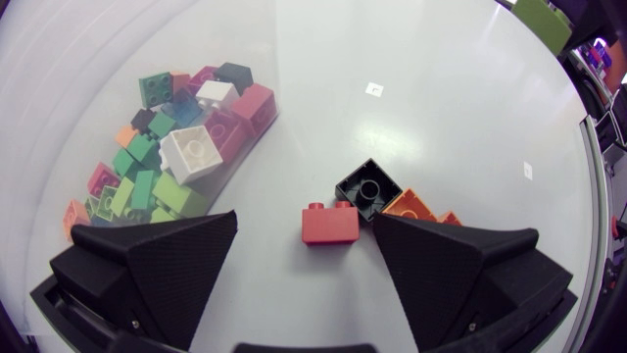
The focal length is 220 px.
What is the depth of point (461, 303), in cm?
4.0
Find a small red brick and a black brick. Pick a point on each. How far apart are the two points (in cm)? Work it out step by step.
Small red brick: pixel (329, 223), depth ≈ 12.0 cm
Black brick: pixel (369, 186), depth ≈ 13.7 cm
Gap in the image plane ≈ 3.3 cm
Depth gap = 13.7 − 12.0 = 1.7 cm
Straight-line distance = √(gap in the image plane² + depth gap²) = √(3.3² + 1.7²) = 3.7 cm
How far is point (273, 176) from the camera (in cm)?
16.9
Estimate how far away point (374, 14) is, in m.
0.27
